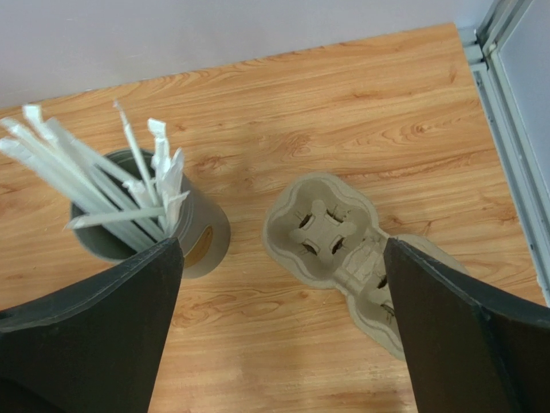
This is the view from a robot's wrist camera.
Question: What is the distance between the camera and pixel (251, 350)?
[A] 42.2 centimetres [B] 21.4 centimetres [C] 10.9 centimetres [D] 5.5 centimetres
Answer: A

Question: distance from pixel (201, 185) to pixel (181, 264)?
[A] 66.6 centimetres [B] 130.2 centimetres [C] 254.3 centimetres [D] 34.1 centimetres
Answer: D

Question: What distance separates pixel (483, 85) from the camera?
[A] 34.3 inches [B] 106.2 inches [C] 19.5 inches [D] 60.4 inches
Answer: C

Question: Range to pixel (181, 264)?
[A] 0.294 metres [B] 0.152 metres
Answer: B

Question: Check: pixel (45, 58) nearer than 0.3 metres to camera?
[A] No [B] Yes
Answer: A

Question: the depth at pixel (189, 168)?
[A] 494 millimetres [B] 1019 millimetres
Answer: A

